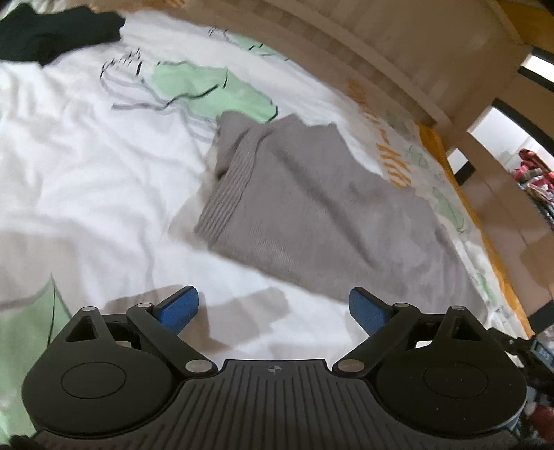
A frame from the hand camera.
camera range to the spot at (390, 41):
83.4cm
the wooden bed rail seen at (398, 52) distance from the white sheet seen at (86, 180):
127.6cm
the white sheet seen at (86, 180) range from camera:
14.8cm
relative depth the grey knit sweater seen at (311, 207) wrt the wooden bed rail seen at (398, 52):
-62.3cm
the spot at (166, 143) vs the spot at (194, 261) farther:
The spot at (166, 143)
